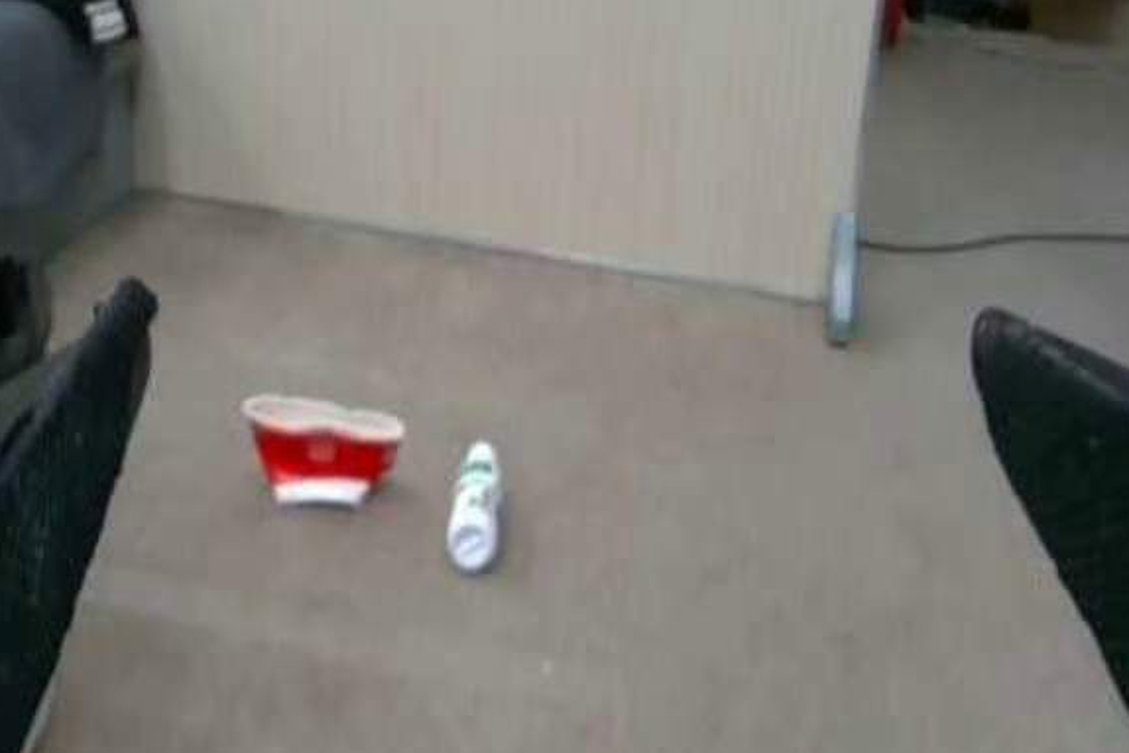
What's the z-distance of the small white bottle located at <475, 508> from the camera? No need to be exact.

91 cm

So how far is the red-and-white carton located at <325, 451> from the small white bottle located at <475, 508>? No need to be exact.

17 cm

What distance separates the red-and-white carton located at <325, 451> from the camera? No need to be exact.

97 cm

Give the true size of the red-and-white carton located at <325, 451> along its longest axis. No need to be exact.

14 cm

